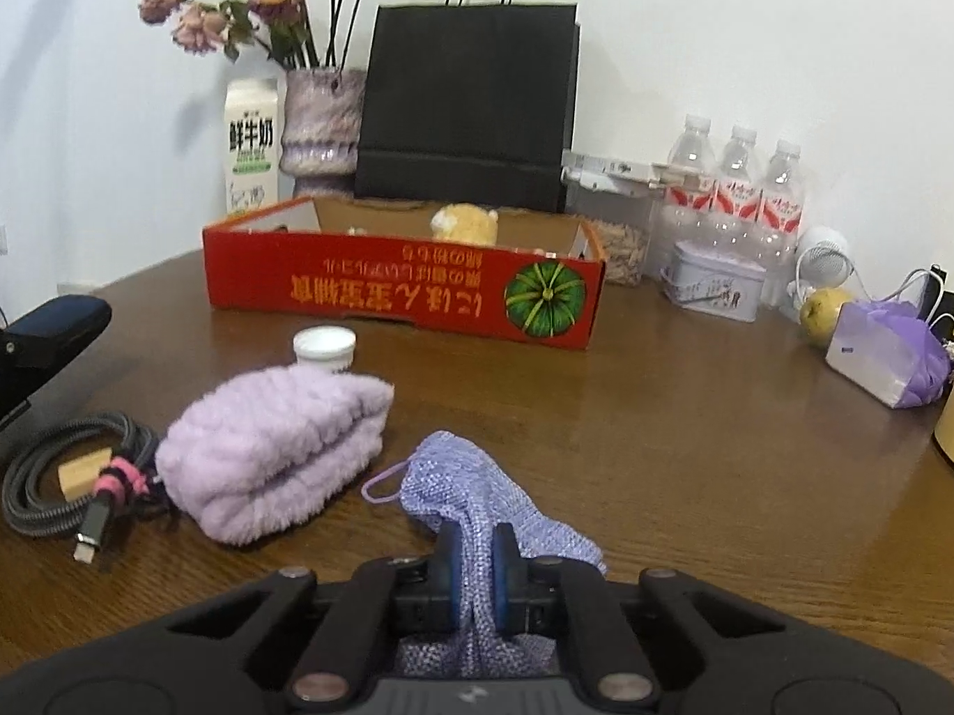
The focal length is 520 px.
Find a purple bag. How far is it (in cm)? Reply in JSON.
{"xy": [892, 359], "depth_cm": 35.5}
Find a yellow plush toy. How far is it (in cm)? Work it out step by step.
Position in the image: (463, 224)
Edges: (431, 220), (498, 228)
Apparent size = sqrt((498 - 431)^2 + (228 - 220)^2) = 67 px
True size ≈ 5.7 cm
Distance = focal length * true size / apparent size = 520 * 5.7 / 67 = 44.2 cm
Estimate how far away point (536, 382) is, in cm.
33.0
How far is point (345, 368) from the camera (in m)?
0.33
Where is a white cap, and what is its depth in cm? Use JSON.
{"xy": [325, 347], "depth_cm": 31.4}
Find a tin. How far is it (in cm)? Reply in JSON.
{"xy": [714, 279], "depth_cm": 50.5}
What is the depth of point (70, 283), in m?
0.99
